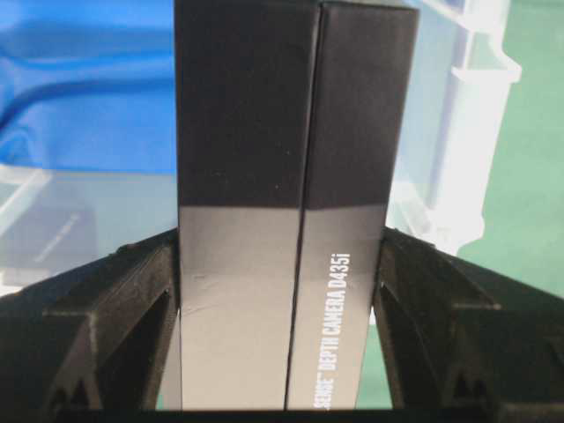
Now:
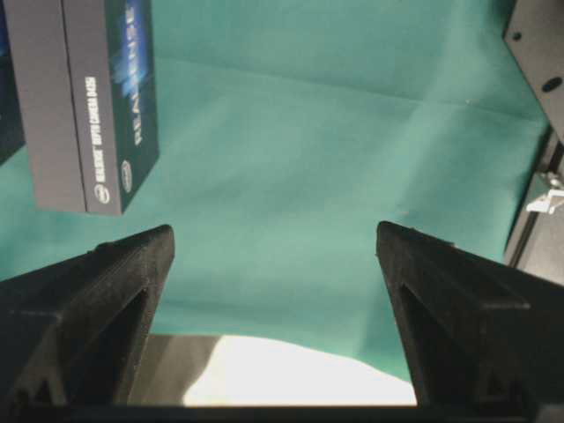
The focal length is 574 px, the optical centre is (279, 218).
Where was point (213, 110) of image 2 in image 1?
hidden
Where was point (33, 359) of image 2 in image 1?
on the gripper
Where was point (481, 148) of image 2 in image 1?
out of view
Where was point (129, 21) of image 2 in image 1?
hidden
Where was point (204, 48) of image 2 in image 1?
hidden
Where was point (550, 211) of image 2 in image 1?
out of view
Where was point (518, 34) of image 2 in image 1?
out of view
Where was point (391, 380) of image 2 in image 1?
out of view
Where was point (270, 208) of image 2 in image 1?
hidden
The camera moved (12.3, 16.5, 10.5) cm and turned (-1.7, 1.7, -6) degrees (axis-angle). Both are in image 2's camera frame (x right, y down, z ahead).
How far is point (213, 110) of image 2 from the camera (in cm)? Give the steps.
Same point in image 1: hidden, so can't triangulate
Estimated depth ≈ 40.3 cm
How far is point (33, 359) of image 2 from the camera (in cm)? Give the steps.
Same point in image 1: it moves with the camera, so can't triangulate
Estimated depth ≈ 8.2 cm
